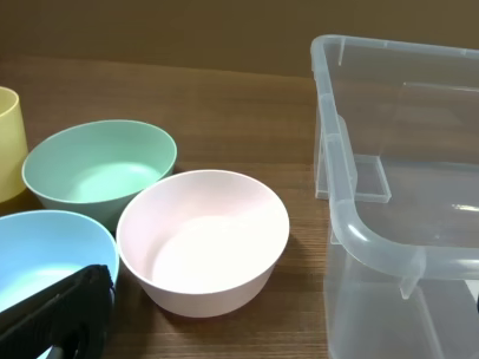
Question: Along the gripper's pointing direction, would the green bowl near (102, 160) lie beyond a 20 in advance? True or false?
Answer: false

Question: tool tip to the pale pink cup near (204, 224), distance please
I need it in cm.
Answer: 24.2 cm

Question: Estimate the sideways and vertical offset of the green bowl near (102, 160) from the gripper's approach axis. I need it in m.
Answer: 0.191 m to the left, 0.102 m down

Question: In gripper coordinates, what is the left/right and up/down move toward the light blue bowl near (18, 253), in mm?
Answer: 193 mm to the left, 109 mm down

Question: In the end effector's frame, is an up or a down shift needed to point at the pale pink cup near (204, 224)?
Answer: down

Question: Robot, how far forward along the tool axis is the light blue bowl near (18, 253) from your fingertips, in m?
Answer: 0.133 m

